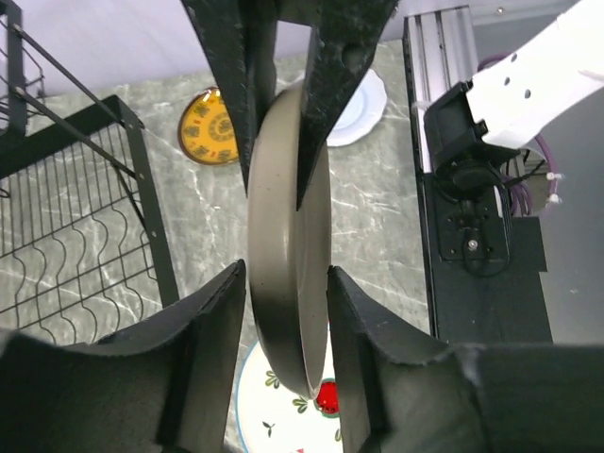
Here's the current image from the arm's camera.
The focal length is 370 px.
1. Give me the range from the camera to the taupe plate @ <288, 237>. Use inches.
4.5 inches.
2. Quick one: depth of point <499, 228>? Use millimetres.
430 millimetres.
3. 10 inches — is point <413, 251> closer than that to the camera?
No.
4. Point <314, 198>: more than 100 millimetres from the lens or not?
Yes.
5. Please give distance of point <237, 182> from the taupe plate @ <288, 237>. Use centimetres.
44.3 centimetres.
